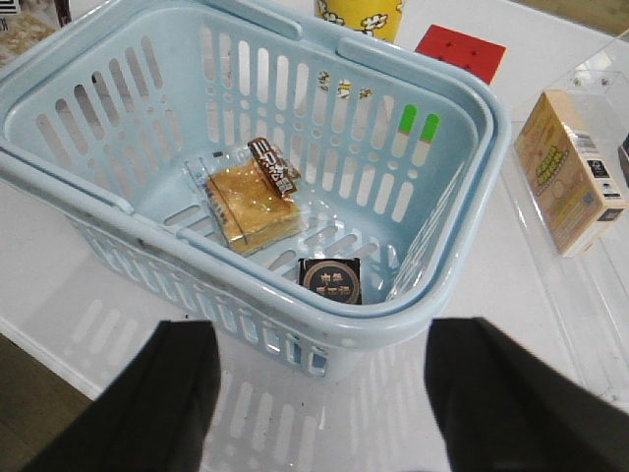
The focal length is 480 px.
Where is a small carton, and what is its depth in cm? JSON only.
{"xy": [580, 199], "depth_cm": 44.9}
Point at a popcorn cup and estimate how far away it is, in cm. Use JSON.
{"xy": [376, 19], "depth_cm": 51.3}
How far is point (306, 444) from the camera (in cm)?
37.3
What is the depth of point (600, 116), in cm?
49.8
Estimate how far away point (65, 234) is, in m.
0.466
